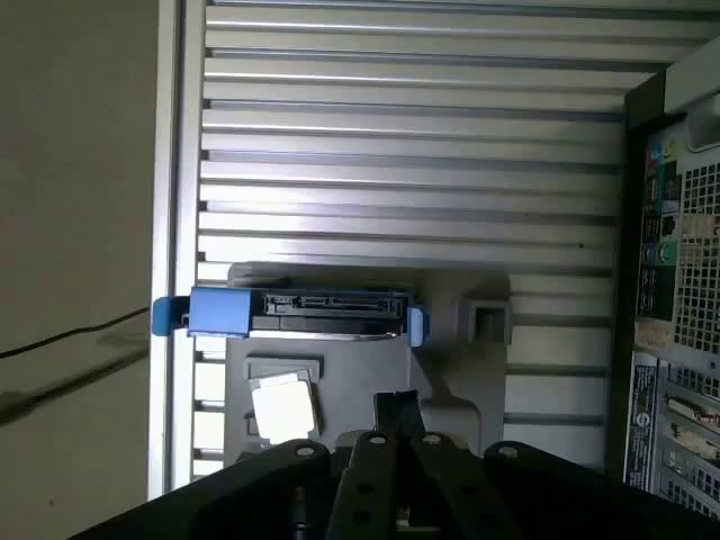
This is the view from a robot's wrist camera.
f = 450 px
1. I'm trying to tell which is farther from the camera, the spot at (143, 464) or the case wall located at (664, 338).
The spot at (143, 464)
2. I'm trying to tell which is farther from the camera, the spot at (185, 249) or the spot at (51, 338).
The spot at (51, 338)
3. I'm trying to tell which is farther from the camera, the disk located at (297, 312) or the spot at (493, 181).
The spot at (493, 181)
4. I'm trying to tell which is farther from the camera, the spot at (406, 262) or the spot at (75, 497).
The spot at (75, 497)
5. Give me the range from the camera to the spot at (88, 479).
113.4 cm
6. The case wall located at (664, 338) from the disk located at (297, 312), distance?
24.9 cm
7. Could you tell me how far apart the spot at (75, 497) and the spot at (493, 181) really are?
131.5 cm
